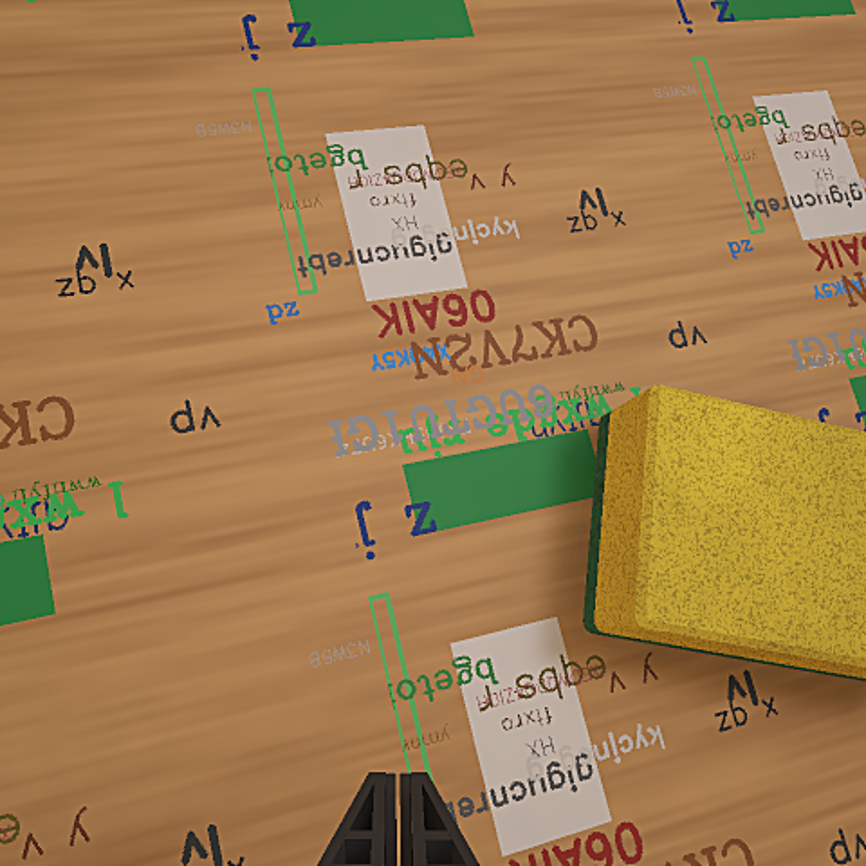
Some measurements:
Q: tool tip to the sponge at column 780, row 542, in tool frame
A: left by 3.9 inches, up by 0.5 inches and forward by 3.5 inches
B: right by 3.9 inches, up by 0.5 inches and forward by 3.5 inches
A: B
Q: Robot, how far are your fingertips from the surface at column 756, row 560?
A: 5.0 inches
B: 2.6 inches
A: A
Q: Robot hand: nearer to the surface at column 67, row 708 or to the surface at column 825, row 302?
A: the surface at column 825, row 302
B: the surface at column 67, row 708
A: B
